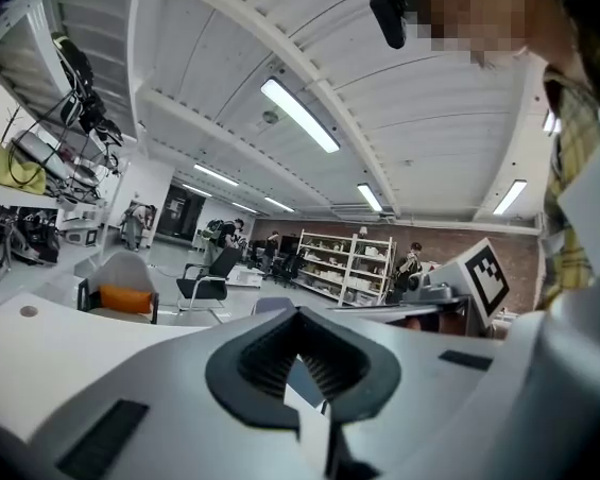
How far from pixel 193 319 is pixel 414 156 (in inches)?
148.19

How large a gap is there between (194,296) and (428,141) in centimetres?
334.5

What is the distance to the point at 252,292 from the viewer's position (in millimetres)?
3366

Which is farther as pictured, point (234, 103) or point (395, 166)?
point (395, 166)

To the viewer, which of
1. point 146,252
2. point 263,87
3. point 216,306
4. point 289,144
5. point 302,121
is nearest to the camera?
point 263,87

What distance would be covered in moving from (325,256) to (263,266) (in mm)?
1915

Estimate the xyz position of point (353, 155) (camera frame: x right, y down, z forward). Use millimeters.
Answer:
(901, -1401, 2407)

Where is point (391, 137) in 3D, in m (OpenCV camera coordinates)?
(1.260, -1.370, 1.772)

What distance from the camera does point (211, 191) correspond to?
427.1 centimetres

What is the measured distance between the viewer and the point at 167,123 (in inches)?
82.78

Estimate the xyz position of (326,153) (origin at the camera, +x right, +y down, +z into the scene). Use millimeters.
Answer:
(471, -1495, 2532)

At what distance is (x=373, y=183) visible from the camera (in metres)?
3.10

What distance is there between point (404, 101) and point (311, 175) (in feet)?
8.02

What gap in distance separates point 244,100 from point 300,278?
4794 millimetres

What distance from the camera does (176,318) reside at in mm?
1513

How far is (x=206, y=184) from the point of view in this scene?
4212mm

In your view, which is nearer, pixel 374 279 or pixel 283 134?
pixel 283 134

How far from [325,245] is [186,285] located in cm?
397.0

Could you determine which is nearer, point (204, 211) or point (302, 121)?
point (302, 121)

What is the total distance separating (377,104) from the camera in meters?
1.35

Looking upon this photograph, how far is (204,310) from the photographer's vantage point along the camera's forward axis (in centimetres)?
192.8

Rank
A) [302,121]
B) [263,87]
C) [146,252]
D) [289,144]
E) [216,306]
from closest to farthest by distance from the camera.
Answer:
[263,87] → [302,121] → [216,306] → [289,144] → [146,252]

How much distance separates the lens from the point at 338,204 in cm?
461.5
